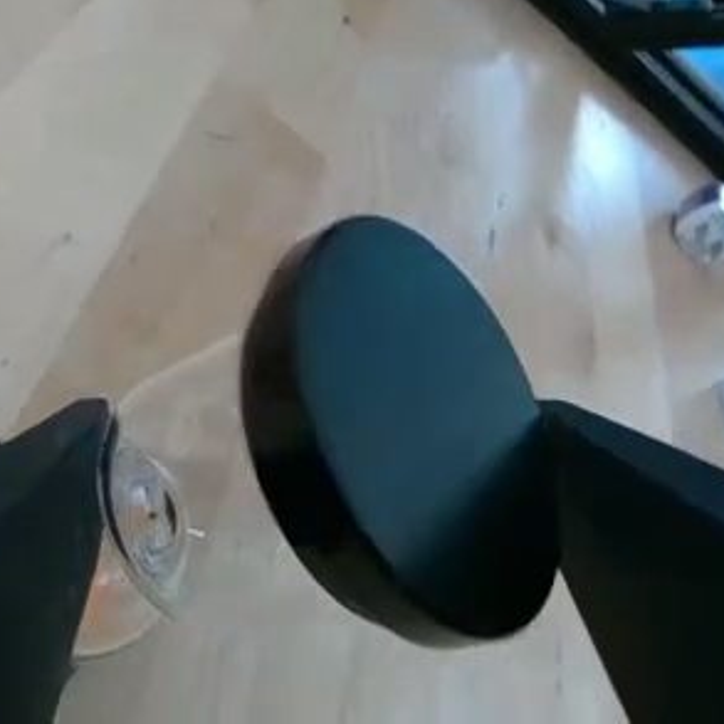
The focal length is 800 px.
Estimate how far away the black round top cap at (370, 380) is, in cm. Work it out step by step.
True size: about 4.6 cm
Edges: (308, 237), (484, 640)
Size in pixels = sqrt((484 - 308)^2 + (640 - 237)^2) = 440 px
Distance = focal length * true size / size in pixels = 800 * 4.6 / 440 = 8.4 cm
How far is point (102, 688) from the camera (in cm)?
15.0
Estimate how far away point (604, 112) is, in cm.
47.7
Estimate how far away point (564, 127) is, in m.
0.428
